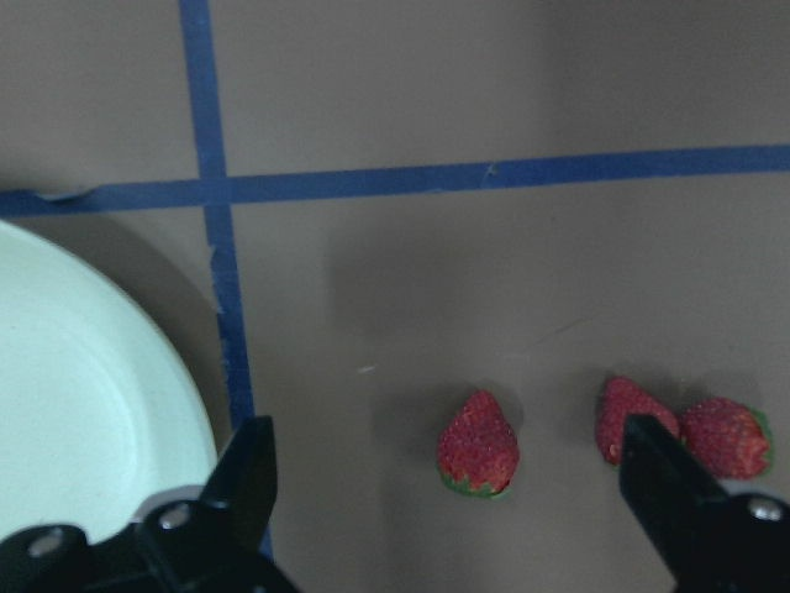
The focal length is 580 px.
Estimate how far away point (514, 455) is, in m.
0.215
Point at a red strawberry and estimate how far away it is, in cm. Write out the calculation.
Position in the image: (478, 447)
Edge pixels: (452, 488), (505, 419)
Apparent size = √((505 − 452)² + (488 − 419)²) = 87 px
True size ≈ 3.2 cm
Depth = focal length × true size / apparent size = 580 × 3.2 / 87 = 21.3 cm
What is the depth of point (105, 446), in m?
0.223
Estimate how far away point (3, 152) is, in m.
0.200
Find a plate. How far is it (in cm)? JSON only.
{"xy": [105, 429], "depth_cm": 22.1}
